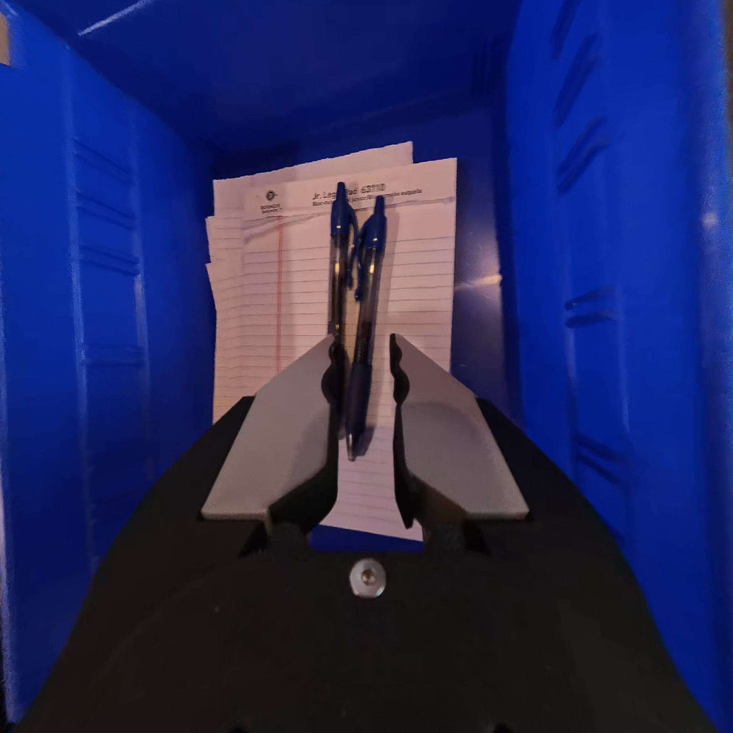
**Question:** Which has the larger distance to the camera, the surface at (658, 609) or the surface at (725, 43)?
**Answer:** surface at (725, 43)

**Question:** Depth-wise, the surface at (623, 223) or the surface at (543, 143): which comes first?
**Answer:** surface at (623, 223)

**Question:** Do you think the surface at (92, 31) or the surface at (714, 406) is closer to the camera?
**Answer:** surface at (714, 406)

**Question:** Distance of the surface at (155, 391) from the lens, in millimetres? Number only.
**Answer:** 164

